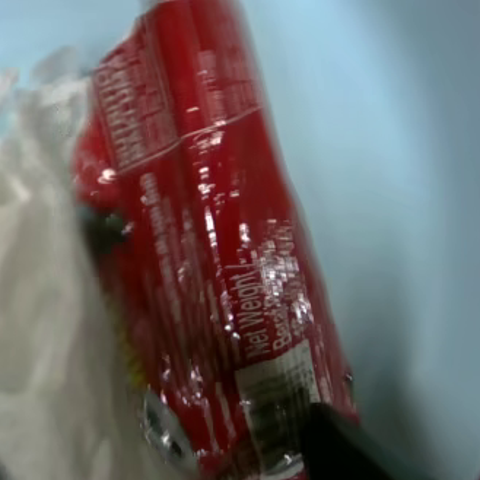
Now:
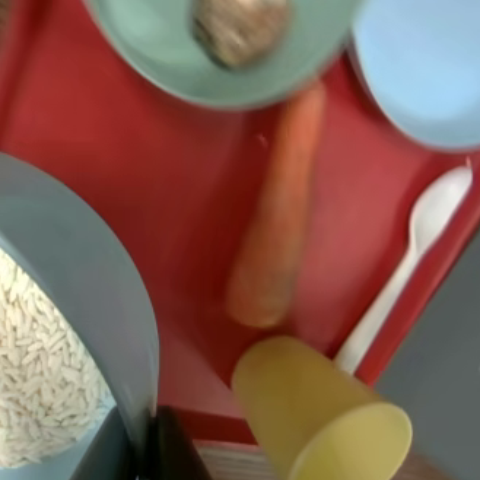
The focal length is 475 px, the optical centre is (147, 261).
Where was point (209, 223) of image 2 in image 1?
out of view
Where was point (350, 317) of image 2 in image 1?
out of view
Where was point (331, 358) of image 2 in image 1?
out of view
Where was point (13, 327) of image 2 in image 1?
out of view
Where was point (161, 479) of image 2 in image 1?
on the gripper
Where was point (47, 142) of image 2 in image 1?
out of view
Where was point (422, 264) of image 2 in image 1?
out of view
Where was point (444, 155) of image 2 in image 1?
out of view
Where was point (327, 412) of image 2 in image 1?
out of view
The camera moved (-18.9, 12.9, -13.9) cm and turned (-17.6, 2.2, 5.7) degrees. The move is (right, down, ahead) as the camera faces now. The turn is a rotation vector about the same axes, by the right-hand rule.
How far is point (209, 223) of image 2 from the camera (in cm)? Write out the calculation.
Same point in image 1: out of view, so can't triangulate
Depth ≈ 25.8 cm
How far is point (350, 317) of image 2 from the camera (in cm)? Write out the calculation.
Same point in image 1: out of view, so can't triangulate
Depth ≈ 31.8 cm
